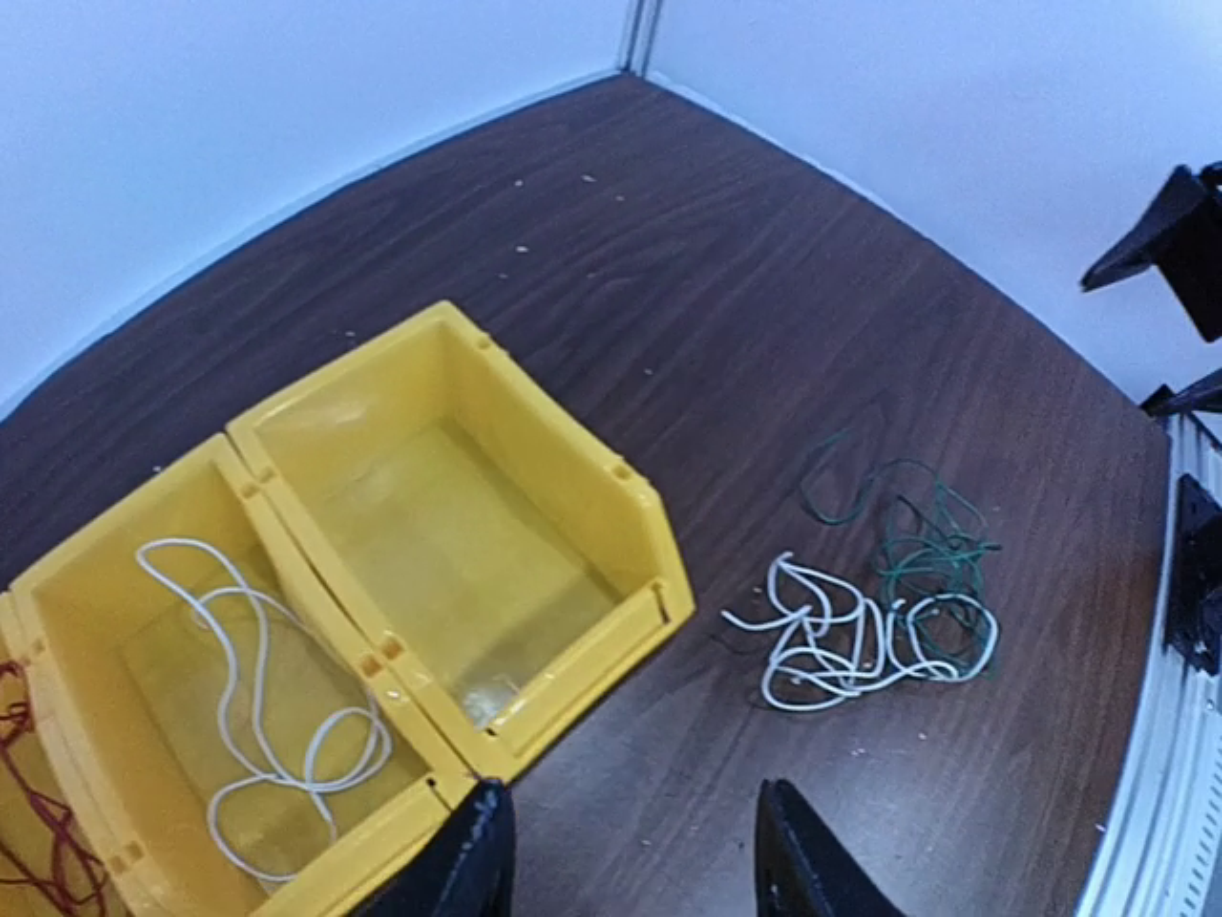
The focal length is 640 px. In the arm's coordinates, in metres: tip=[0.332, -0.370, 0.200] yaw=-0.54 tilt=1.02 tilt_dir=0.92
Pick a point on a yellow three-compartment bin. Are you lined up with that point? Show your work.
Yellow three-compartment bin: at (478, 564)
Spot straight below the gripper: (560, 838)
Gap right in the image ≈ -0.046 m
Gap up in the image ≈ 0.127 m
Image right, in the arm's axes = (cos(yaw), sin(yaw)) = (cos(-0.54), sin(-0.54)) = (0.858, -0.514)
Image up, in the arm's axes = (-sin(yaw), cos(yaw)) = (0.514, 0.858)
Move = gap right · image right + gap up · image up = -0.046 · (0.858, -0.514) + 0.127 · (0.514, 0.858) = (0.026, 0.133) m
Goal = tip + move = (0.332, -0.370) + (0.026, 0.133) = (0.358, -0.237) m
Distance to move = √(0.026² + 0.133²) = 0.136 m
Lined up (within 0.02 m)? 0.136 ≥ 0.02, so no
